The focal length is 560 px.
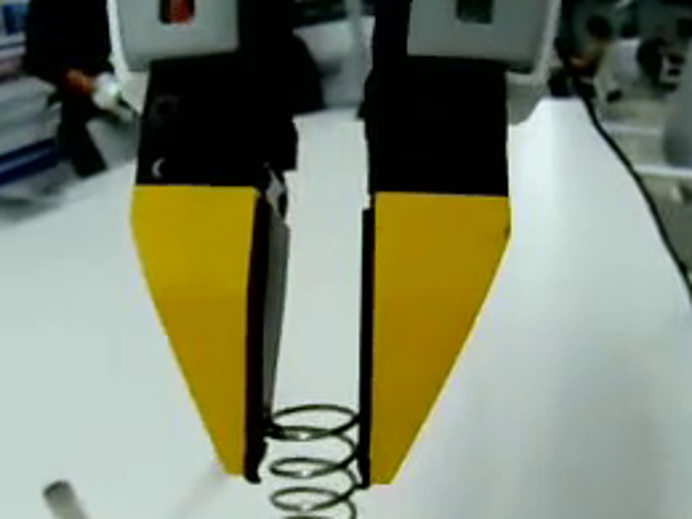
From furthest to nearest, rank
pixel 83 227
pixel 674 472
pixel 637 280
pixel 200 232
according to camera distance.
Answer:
pixel 83 227
pixel 637 280
pixel 674 472
pixel 200 232

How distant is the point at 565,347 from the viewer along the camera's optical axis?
32.5 centimetres

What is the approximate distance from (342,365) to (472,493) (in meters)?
0.133

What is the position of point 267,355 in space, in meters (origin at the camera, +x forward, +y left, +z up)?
(0.089, 0.013, -0.015)

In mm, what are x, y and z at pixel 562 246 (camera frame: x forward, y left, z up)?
(480, -194, 14)

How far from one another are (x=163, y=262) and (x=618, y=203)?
1.956 feet

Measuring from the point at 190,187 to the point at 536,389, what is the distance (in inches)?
10.07

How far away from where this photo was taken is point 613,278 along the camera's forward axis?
407 mm

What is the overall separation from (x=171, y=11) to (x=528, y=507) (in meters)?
0.219

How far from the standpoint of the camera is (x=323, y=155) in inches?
40.50

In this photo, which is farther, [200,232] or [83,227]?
[83,227]

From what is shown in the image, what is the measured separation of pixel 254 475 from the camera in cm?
8.6

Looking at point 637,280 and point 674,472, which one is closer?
point 674,472

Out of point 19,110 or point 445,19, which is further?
point 19,110

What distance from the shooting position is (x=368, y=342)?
0.083 m

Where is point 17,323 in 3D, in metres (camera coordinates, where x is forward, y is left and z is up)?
(0.466, 0.309, -0.056)

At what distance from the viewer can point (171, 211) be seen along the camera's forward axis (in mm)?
82

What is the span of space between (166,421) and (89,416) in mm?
56

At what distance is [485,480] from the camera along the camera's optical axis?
0.760 ft

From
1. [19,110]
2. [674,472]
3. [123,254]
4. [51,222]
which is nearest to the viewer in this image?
[674,472]

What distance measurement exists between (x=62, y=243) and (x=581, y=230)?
658 millimetres

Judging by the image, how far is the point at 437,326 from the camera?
81 millimetres

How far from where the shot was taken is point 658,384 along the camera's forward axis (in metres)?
0.274
